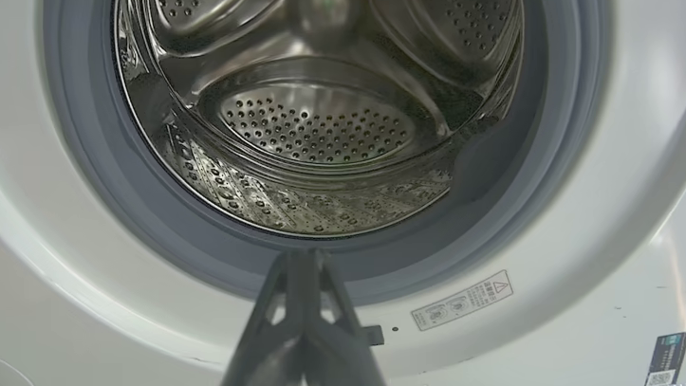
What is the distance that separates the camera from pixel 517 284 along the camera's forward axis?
371 millimetres

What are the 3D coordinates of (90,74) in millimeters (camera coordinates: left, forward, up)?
(166, 304, 78)

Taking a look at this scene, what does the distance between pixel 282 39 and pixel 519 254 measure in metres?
0.46

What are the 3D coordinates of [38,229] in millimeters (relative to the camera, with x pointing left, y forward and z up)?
(242, 353, -29)

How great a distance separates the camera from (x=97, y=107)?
0.31m

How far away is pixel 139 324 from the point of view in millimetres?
392

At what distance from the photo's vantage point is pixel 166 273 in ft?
1.24

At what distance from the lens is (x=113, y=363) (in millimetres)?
405

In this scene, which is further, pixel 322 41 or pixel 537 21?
pixel 322 41

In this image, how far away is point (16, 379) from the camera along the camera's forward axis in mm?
424

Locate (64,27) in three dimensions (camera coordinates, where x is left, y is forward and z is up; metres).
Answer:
(0.171, 0.283, 0.102)

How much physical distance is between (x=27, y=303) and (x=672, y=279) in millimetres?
505

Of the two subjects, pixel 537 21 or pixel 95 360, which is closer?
pixel 537 21

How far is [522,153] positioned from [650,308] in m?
0.16

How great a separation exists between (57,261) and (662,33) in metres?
0.45

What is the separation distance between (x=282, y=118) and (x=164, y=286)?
1.305 feet

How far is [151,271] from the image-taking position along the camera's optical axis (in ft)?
1.24

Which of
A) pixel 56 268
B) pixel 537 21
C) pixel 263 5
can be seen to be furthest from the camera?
pixel 263 5

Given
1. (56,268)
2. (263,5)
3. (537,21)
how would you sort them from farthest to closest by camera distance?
(263,5) → (56,268) → (537,21)

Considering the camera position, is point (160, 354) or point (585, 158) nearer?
point (585, 158)

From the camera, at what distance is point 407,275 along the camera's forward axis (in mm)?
370

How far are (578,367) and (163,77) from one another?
0.62 m

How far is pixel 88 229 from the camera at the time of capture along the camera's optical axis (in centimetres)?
35.6
